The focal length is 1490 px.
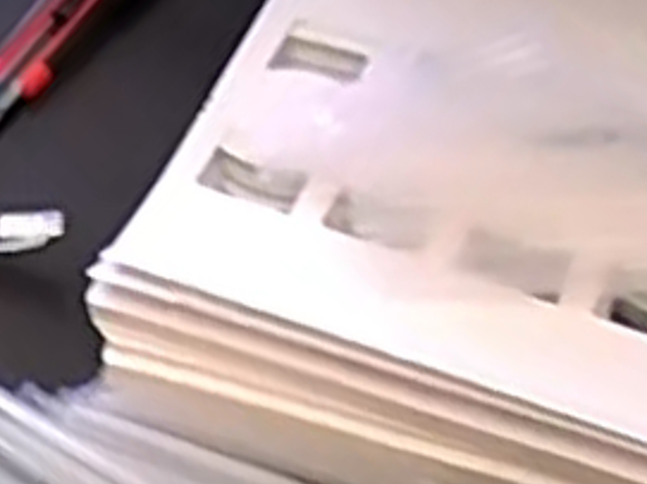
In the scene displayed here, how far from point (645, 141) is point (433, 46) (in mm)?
119

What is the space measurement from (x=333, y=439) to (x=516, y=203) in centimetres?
14.5

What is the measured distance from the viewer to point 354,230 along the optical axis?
68.0cm

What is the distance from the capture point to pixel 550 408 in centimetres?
60.1

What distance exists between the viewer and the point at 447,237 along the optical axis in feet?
2.211

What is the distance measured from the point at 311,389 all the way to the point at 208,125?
0.159 meters

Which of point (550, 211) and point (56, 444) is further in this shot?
point (550, 211)

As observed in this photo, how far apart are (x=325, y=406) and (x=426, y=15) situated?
0.227 m

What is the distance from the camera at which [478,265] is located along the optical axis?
0.667m

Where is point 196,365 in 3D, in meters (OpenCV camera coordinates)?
(-0.054, 0.053, 0.635)

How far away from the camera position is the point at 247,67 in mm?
736

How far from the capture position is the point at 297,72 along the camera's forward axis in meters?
0.747

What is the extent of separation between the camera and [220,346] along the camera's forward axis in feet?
2.068

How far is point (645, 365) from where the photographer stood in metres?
0.645

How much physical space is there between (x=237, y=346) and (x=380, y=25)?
208 millimetres

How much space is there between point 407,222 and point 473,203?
0.105 ft

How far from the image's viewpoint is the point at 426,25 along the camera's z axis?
749mm

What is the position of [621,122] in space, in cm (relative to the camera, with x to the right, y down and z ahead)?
(14.1, -5.7, 71.1)

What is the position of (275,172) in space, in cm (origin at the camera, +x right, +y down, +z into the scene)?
(-2.3, -3.3, 70.8)
